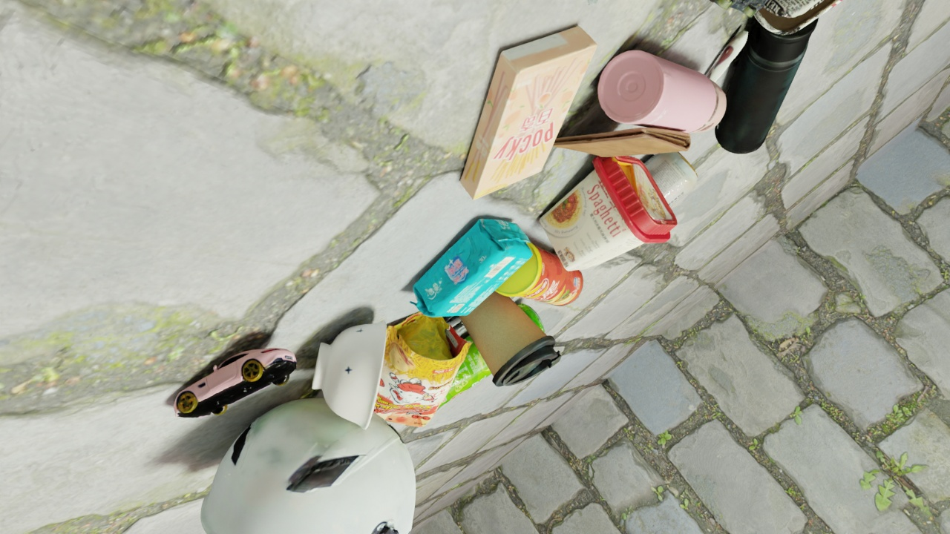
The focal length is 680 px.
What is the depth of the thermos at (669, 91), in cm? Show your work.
Opposite edges: (598, 82), (725, 99)
Real span across the line of sight: about 13.1 cm
Span in pixels = sqrt((725 - 598)^2 + (99 - 82)^2) = 128 px
Depth = focal length * real span / span in pixels = 680 * 13.1 / 128 = 69.6 cm
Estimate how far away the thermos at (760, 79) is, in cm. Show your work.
Opposite edges: (815, 21), (725, 149)
Real span across the line of sight: about 18.9 cm
Span in pixels = sqrt((815 - 725)^2 + (149 - 21)^2) = 156 px
Depth = focal length * real span / span in pixels = 680 * 18.9 / 156 = 82.4 cm
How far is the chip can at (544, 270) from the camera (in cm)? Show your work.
Opposite edges: (518, 269), (570, 303)
Real span across the line of sight: about 8.1 cm
Span in pixels = sqrt((570 - 518)^2 + (303 - 269)^2) = 62 px
Depth = focal length * real span / span in pixels = 680 * 8.1 / 62 = 88.8 cm
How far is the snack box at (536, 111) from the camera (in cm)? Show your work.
Opposite edges: (557, 32), (486, 194)
Real span across the line of sight: about 15.2 cm
Span in pixels = sqrt((557 - 486)^2 + (194 - 32)^2) = 177 px
Depth = focal length * real span / span in pixels = 680 * 15.2 / 177 = 58.4 cm
